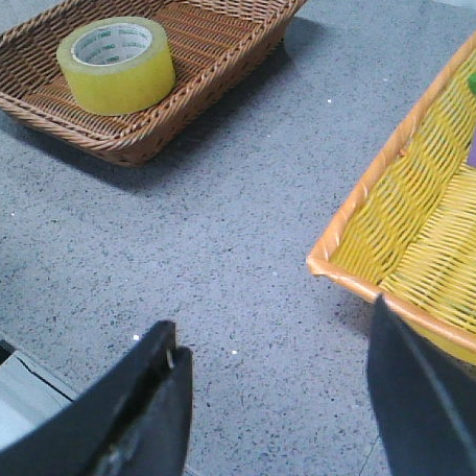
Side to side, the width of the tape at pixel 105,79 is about 0.103 m.
